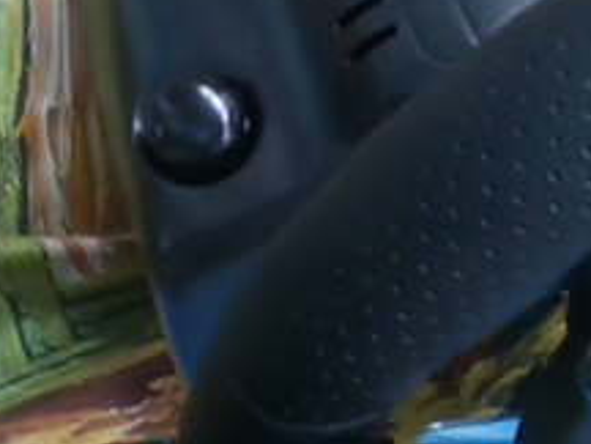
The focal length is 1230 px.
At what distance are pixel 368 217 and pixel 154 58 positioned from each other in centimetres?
13.8

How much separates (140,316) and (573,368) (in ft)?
0.595

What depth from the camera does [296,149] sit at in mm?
289

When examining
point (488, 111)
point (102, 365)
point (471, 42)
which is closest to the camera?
point (488, 111)

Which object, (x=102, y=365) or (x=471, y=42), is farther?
(x=102, y=365)

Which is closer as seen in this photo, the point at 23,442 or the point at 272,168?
the point at 272,168

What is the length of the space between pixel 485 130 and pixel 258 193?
0.118m

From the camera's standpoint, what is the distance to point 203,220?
300 millimetres

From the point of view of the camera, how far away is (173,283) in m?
0.309

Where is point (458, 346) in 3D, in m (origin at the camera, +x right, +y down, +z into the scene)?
(0.025, 0.019, 0.197)

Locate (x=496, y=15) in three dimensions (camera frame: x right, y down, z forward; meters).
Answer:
(0.045, -0.046, 0.272)

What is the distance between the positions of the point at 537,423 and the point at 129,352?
0.550 feet

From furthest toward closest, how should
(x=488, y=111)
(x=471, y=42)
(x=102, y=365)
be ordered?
(x=102, y=365)
(x=471, y=42)
(x=488, y=111)

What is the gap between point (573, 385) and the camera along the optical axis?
0.920ft

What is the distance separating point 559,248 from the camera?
0.184 m

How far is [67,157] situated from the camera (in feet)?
1.362

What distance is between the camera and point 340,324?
196mm

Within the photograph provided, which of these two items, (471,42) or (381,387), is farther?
(471,42)

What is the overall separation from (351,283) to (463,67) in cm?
3.8

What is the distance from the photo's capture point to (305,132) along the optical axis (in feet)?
0.946

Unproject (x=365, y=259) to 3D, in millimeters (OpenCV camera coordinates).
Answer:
(11, 6, 191)

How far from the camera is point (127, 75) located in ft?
1.051
